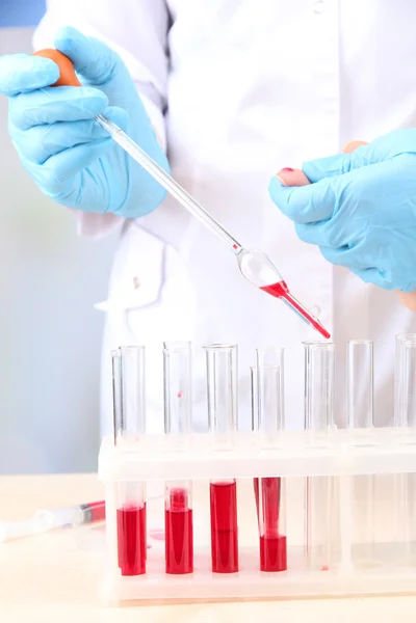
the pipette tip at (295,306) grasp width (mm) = 7
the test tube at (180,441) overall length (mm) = 141
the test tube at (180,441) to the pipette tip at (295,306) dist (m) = 0.121
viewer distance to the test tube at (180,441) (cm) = 74.6
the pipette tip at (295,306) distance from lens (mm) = 794
